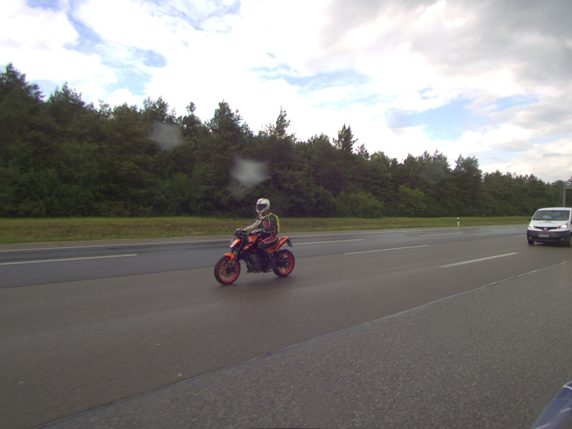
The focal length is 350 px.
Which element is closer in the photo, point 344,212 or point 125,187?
point 125,187

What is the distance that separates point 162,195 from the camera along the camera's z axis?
2923cm

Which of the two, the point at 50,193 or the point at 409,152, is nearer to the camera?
the point at 50,193

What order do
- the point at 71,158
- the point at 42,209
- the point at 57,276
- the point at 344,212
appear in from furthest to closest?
the point at 344,212 > the point at 71,158 > the point at 42,209 > the point at 57,276

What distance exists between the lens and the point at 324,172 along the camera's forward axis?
46.8 meters

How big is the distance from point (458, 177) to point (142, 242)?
60306 mm

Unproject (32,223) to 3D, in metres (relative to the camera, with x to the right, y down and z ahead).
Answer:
(-14.55, 0.47, 20.55)

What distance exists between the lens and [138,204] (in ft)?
94.4

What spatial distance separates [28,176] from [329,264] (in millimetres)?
23307

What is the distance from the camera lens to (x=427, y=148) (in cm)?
6375

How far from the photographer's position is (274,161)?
40761 mm

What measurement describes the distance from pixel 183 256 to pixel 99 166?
65.6ft

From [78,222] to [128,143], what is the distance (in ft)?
27.0

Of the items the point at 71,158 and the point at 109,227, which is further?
the point at 71,158

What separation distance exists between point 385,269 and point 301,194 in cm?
2767

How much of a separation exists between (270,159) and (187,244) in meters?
27.9

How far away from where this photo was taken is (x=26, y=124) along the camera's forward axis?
82.0 feet

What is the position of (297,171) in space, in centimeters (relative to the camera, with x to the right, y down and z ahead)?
(117, -415, 3515)

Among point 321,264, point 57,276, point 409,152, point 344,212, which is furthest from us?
point 409,152

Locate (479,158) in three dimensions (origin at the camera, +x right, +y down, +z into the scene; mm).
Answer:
(36925, -10168, 67038)

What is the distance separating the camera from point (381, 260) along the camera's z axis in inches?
422

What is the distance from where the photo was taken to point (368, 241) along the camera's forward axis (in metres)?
17.2

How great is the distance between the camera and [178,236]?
66.8ft
